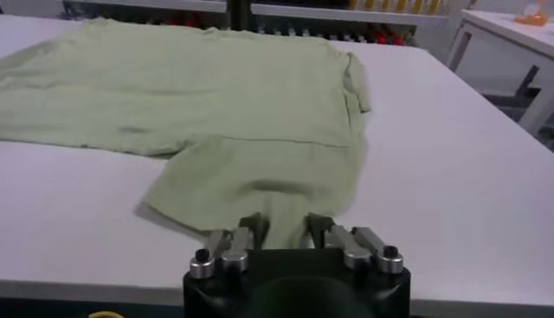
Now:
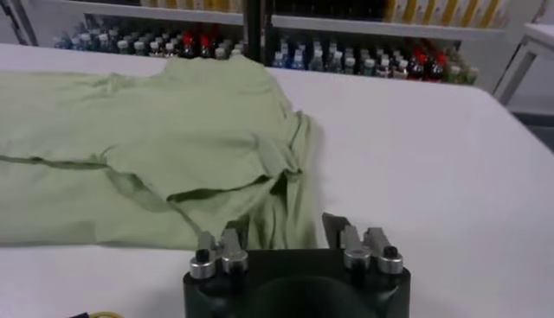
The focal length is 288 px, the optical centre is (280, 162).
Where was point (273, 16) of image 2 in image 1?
[253, 4]
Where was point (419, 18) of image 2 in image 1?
[378, 6]
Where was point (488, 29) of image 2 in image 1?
[435, 16]
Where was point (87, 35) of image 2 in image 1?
out of view
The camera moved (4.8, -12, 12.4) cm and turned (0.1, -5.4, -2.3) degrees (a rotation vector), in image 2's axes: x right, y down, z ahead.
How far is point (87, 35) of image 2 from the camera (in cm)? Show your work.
Same point in image 1: out of view, so can't triangulate
Depth ≈ 122.1 cm
